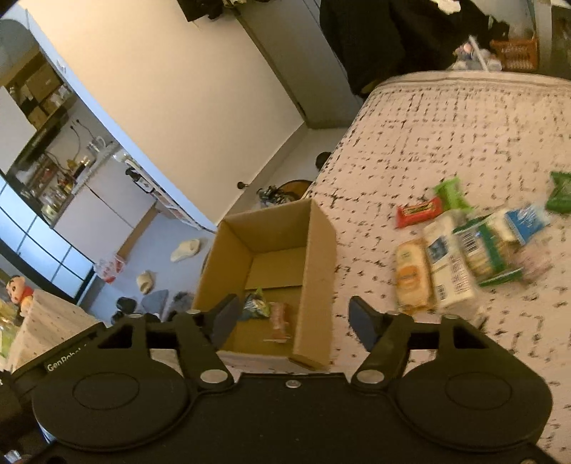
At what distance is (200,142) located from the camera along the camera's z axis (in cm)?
119.6

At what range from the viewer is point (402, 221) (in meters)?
0.334

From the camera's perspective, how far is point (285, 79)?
141.7cm

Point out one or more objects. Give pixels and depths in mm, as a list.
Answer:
- bed (445, 135): 383 mm
- red bar (417, 212): 323 mm
- open box (317, 250): 297 mm

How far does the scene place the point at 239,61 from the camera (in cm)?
122.0

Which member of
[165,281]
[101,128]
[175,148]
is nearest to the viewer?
[175,148]

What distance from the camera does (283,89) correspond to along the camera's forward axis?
1461 mm

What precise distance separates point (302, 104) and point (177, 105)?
0.787 metres

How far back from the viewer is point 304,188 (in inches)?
50.25

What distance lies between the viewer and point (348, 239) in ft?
1.257

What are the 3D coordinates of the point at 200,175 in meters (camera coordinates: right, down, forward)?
(-0.457, -0.293, 1.239)

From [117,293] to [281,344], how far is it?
1.931 m

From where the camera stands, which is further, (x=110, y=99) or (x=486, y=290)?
(x=110, y=99)

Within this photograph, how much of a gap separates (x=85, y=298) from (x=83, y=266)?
0.343 meters

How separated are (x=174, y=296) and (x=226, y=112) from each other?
0.992m

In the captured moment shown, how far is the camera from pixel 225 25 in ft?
3.565

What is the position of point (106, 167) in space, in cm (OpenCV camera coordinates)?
(-157.0, -57.0, 178.4)
